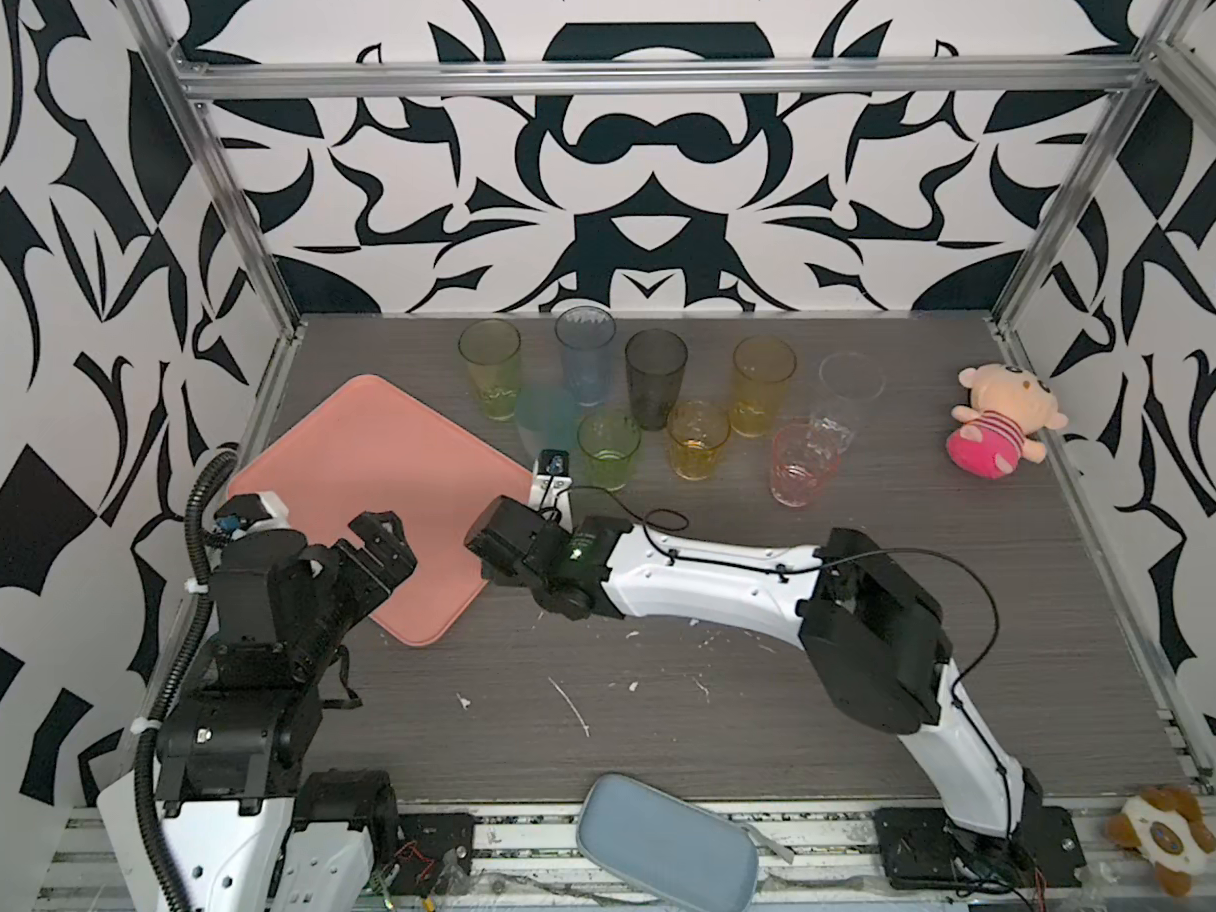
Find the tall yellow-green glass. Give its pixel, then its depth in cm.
(489, 347), 101.5 cm
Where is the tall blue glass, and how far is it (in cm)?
(585, 333), 106.6 cm
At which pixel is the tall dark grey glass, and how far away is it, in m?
(656, 359), 1.022 m
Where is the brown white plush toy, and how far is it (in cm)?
(1160, 822), 74.8 cm
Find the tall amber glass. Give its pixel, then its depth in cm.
(763, 363), 100.5 cm
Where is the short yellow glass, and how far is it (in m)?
(695, 429), 1.049 m
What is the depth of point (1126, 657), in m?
0.890
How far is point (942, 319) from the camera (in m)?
1.264
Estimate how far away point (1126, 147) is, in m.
1.013
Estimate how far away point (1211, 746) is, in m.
0.863
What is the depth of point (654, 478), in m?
1.050
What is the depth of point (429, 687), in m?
0.870
